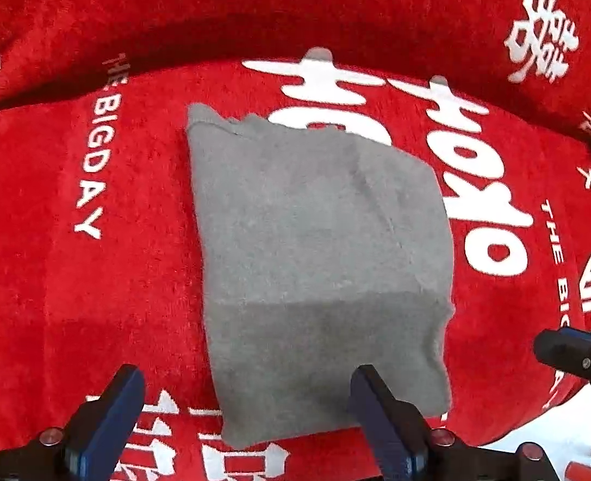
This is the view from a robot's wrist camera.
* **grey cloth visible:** Yes
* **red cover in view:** Yes
